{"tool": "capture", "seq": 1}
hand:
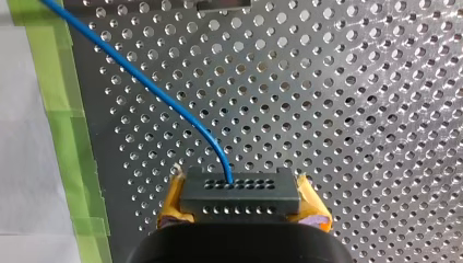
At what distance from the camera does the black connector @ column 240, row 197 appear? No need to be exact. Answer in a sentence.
The black connector @ column 240, row 197 sits about 11 cm away.
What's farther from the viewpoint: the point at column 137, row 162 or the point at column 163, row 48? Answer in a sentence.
The point at column 137, row 162 is further.
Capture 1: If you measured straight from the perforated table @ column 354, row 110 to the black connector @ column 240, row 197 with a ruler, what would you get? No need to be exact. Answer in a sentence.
It's about 24 cm.
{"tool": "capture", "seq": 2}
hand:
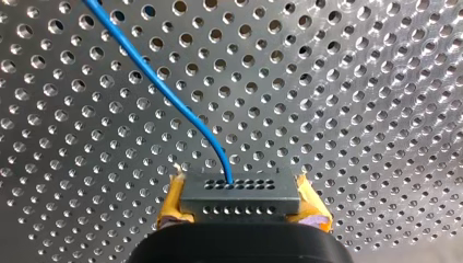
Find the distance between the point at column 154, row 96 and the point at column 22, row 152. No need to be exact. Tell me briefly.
Best guess: 11 cm.
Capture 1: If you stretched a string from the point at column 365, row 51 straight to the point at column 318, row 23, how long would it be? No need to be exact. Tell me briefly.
Just about 5 cm.
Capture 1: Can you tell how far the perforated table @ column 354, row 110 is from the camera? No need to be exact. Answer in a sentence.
It's roughly 32 cm from the lens.
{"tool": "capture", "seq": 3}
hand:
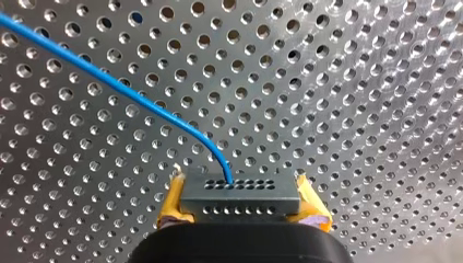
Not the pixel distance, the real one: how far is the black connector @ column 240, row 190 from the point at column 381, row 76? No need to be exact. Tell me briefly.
Best guess: 18 cm.
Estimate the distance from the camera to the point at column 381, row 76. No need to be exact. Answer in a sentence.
That's 25 cm.
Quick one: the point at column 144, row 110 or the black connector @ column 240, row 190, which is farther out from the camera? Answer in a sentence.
The point at column 144, row 110 is the more distant one.
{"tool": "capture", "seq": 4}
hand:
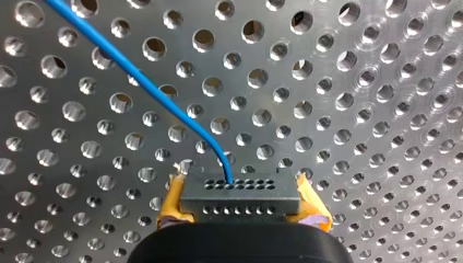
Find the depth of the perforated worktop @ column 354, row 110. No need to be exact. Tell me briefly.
Estimated at 16 cm.
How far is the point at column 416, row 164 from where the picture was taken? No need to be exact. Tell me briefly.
Estimated at 19 cm.
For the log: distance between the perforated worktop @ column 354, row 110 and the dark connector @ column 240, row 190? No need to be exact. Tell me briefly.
8 cm
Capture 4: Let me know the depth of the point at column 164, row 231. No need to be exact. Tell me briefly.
Close to 8 cm.
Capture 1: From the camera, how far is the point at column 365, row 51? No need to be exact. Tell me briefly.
About 30 cm.
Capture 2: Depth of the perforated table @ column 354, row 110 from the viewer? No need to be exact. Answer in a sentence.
I'd say 26 cm.
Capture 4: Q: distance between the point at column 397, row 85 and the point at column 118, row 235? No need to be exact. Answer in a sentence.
My estimate is 16 cm.
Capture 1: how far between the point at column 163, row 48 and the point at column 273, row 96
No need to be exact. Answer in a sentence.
My estimate is 11 cm.
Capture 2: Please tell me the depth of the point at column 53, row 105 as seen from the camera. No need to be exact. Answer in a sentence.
The depth is 24 cm.
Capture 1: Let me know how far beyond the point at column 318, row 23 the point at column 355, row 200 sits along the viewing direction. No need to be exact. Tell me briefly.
7 cm farther.
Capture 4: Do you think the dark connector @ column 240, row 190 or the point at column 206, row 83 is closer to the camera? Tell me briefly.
the dark connector @ column 240, row 190
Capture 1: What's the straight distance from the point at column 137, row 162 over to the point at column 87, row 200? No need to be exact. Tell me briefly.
Close to 8 cm.
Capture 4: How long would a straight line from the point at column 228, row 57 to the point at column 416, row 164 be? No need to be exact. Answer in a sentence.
That's roughly 12 cm.
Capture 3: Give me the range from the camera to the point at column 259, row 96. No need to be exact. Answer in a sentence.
That's 24 cm.
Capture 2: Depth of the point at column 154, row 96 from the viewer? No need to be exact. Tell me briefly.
About 24 cm.
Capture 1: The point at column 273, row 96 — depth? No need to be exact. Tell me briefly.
Depth: 32 cm.
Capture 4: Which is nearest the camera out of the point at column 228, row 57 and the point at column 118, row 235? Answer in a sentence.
The point at column 228, row 57 is the nearer one.
